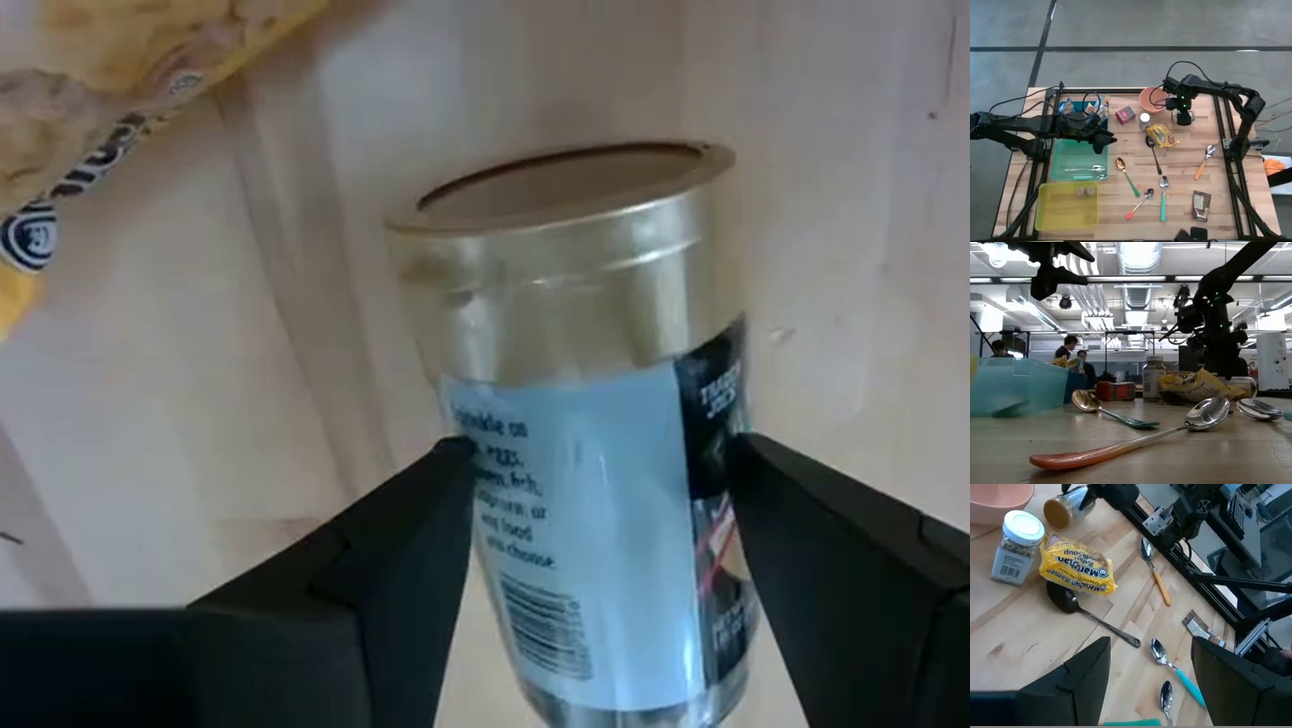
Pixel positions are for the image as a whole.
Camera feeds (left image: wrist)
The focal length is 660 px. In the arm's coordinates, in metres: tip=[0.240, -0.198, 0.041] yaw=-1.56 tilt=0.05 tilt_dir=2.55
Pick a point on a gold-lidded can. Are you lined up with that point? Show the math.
Gold-lidded can: at (598, 504)
Spot straight below the gripper: (615, 473)
Error right in the image ≈ -0.003 m
Error up in the image ≈ 0.000 m
Image right, in the arm's axes = (cos(yaw), sin(yaw)) = (cos(-1.56), sin(-1.56)) = (0.011, -1.000)
Image up, in the arm's axes = (-sin(yaw), cos(yaw)) = (1.000, 0.011)
Move = error right · image right + error up · image up = -0.003 · (0.011, -1.000) + 0.000 · (1.000, 0.011) = (0.000, 0.003) m
Target = tip + move = (0.240, -0.198) + (0.000, 0.003) = (0.240, -0.195) m
Distance to move = √(0.000² + 0.003²) = 0.003 m
Lined up (within 0.02 m)? 0.003 < 0.02, so yes
